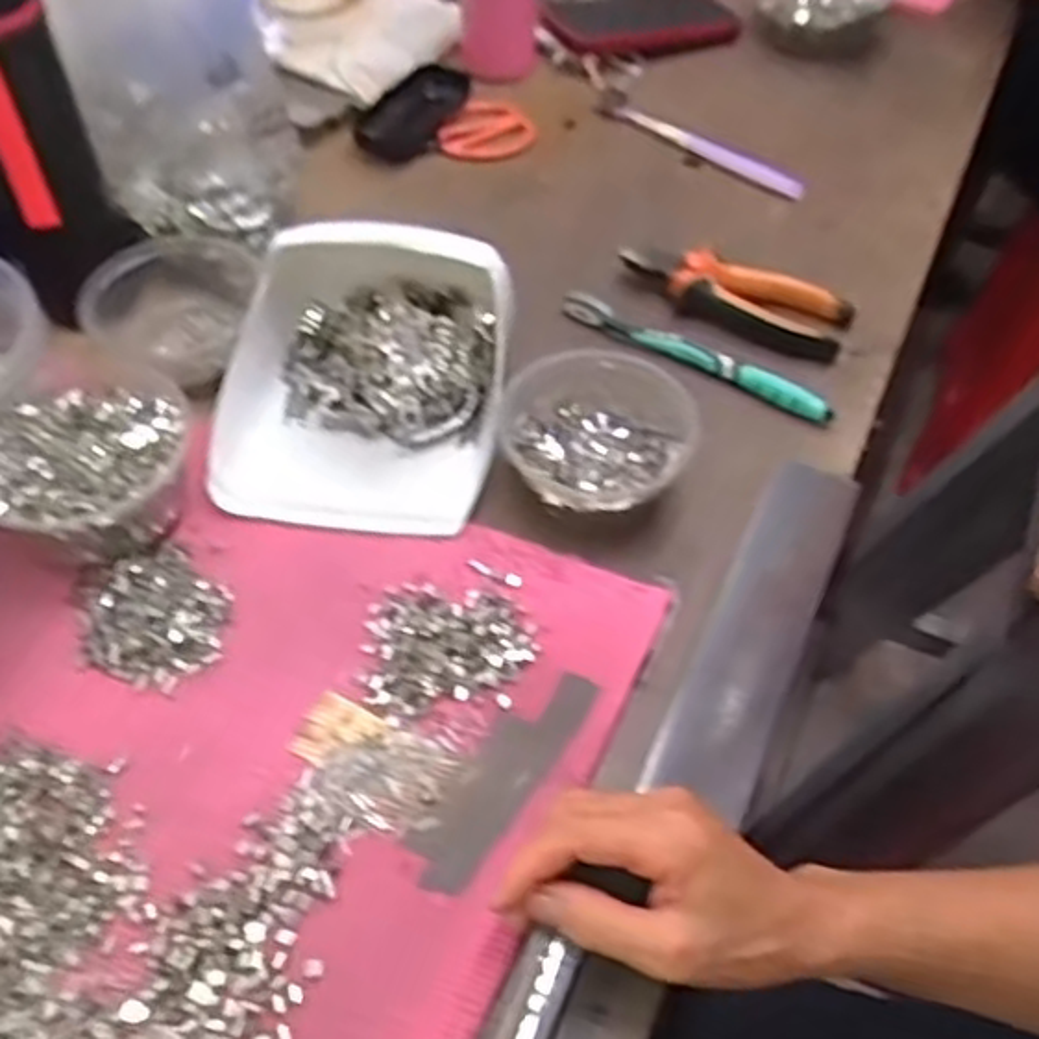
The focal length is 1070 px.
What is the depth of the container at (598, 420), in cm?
59.2
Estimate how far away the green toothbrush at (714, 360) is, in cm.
67.2
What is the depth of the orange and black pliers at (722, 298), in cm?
69.8
